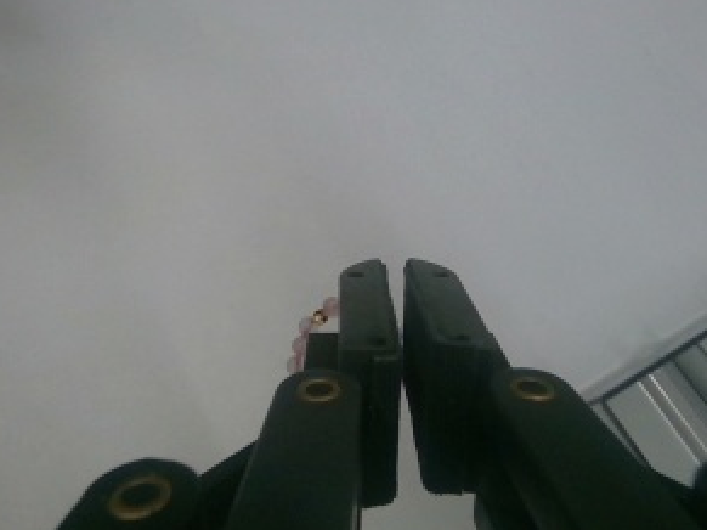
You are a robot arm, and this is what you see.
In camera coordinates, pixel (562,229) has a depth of 244mm.
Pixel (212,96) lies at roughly 248mm from the camera.
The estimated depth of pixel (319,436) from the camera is 54mm.
